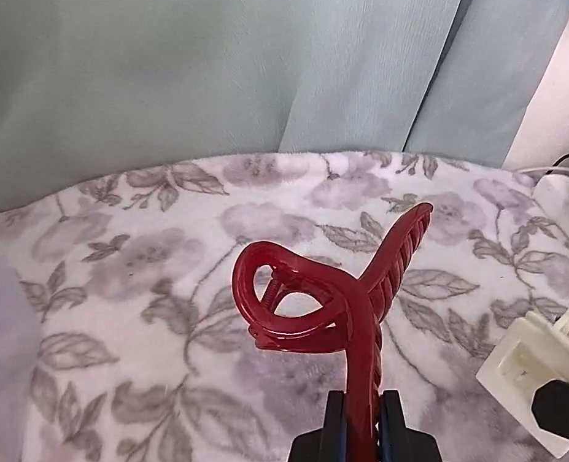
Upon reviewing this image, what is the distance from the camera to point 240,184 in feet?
0.959

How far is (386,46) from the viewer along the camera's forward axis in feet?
0.783

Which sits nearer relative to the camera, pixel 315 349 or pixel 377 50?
pixel 315 349

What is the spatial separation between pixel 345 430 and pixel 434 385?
0.299 ft

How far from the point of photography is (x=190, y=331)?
18.9 centimetres

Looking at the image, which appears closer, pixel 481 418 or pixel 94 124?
pixel 481 418

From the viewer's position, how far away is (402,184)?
0.302 meters

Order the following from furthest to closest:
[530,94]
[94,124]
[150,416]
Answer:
[530,94] → [94,124] → [150,416]

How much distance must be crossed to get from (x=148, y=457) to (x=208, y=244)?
0.449ft

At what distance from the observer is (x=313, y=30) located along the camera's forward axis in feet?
0.752

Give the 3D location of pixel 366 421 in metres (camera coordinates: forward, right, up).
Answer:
(0.095, 0.022, -0.054)

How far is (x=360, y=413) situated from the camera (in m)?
0.096

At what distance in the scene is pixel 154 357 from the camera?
0.579ft

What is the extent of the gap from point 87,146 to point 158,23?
11.3cm

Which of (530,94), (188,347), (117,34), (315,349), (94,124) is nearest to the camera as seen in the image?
(315,349)

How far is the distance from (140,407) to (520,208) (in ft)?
1.068

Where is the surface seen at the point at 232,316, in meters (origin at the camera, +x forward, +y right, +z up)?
(0.196, -0.028, -0.044)

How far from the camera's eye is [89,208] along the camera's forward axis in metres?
0.278

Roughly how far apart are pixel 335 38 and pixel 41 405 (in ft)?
0.910

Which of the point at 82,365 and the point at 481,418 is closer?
the point at 481,418

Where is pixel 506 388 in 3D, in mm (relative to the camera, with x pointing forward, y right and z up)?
(117, 85, -58)

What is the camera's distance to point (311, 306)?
0.201 meters

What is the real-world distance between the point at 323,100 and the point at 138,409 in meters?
0.233
